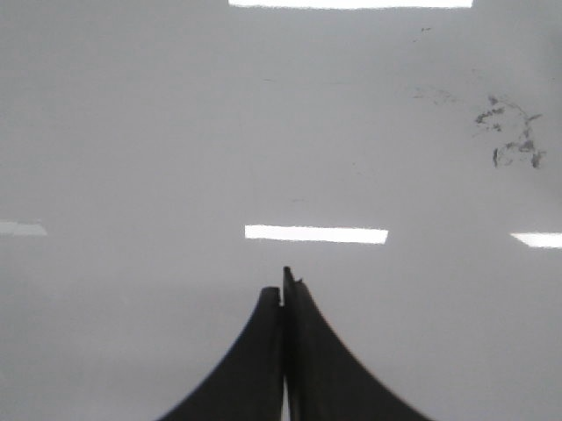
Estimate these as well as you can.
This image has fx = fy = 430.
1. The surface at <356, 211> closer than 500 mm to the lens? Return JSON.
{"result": true}
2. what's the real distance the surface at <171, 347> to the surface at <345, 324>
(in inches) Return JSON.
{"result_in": 5.2}
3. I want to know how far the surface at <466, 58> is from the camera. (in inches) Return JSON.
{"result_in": 14.0}
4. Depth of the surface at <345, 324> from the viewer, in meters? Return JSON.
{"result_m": 0.326}
